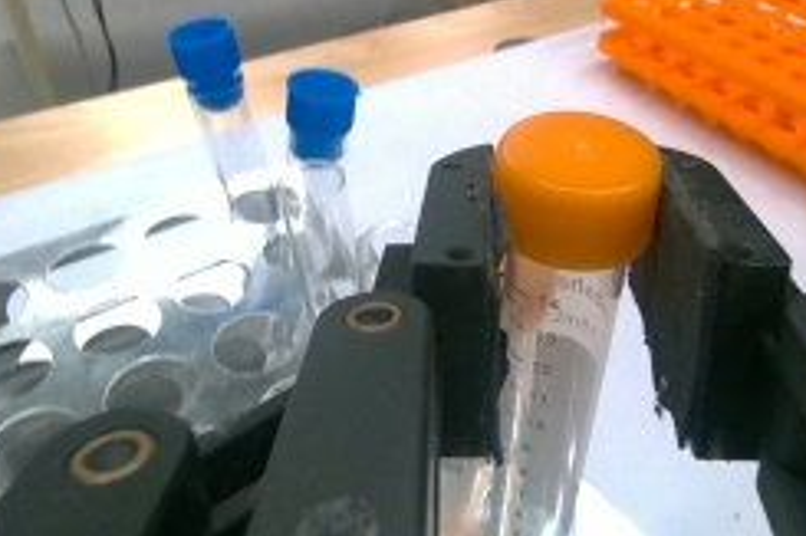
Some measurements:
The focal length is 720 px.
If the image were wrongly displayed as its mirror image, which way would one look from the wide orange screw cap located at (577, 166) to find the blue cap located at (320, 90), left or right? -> right
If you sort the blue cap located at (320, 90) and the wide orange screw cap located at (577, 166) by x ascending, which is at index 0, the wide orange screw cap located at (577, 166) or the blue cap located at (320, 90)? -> the blue cap
